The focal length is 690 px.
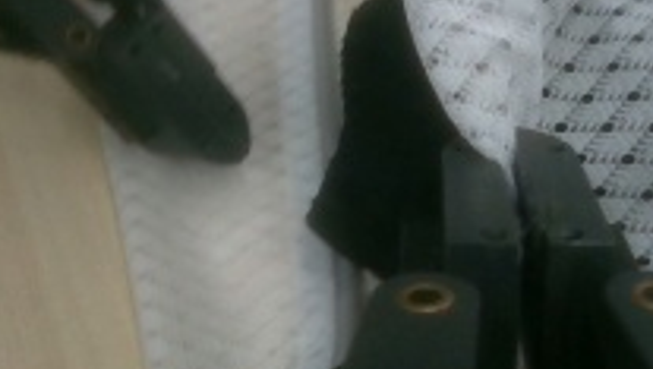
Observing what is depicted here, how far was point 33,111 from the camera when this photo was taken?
0.197m

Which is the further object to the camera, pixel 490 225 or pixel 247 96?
pixel 247 96

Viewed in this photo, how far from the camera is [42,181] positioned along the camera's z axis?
7.49 inches

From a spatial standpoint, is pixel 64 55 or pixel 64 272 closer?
pixel 64 55

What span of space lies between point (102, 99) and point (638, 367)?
0.458ft

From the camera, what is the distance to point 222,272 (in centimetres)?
18.0

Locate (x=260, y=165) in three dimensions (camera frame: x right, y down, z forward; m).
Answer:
(-0.017, -0.005, 0.191)

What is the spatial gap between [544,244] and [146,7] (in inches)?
4.96

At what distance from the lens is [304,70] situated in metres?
0.202

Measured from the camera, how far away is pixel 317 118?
19.6 cm

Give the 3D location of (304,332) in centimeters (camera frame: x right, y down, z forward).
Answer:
(-0.5, 3.6, 17.4)

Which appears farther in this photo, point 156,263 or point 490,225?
point 156,263

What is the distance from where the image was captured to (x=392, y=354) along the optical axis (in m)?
0.063

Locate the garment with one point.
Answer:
[380, 140]

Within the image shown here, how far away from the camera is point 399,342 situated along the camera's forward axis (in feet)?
0.210

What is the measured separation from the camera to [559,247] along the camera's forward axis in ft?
0.247

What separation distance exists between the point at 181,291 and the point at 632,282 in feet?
0.426

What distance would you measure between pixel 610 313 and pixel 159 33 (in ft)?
0.444
